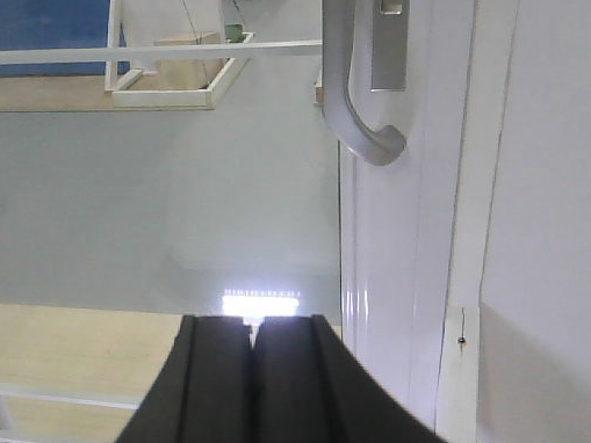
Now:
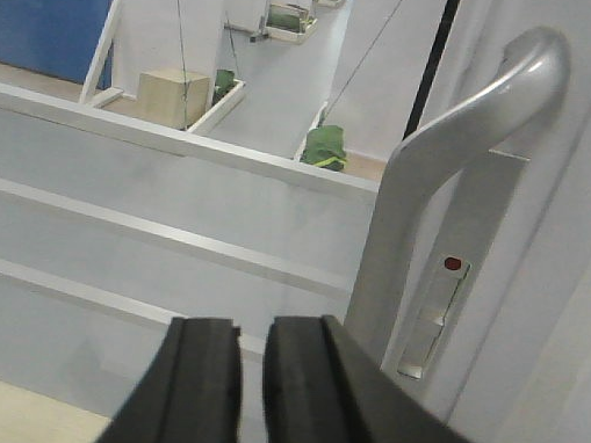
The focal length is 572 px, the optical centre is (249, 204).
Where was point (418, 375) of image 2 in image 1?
[397, 8]
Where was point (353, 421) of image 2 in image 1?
on the gripper
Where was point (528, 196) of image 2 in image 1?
out of view
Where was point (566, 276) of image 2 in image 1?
out of view
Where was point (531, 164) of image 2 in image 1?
out of view
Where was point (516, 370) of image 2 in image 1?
out of view
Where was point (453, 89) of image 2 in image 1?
out of view
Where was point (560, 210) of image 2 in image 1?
out of view
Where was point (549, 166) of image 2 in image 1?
out of view
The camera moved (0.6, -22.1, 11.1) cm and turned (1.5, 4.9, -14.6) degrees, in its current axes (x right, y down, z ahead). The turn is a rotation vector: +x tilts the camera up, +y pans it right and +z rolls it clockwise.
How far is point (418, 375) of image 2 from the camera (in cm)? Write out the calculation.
In image 1: (397, 8)
Lens distortion: small
Corrected for the turn = (397, 8) rotated by (-1.5, -4.9, 14.6) degrees = (387, 65)
Shift in y = 65 - 375 = -310 px
Pixels from centre = 65 - 204 = -139 px
Depth = (focal length × move down - pixels from centre × move ahead) / shift = (572 × (-22.1) - (-139) × 11.1) / (-310) = (-12641.2 - (-1542.9)) / (-310) = -11098.3 / (-310) = 35.8 cm
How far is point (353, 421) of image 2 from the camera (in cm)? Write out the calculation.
In image 1: it moves with the camera, so can't triangulate
Depth by eye ≈ 8.4 cm
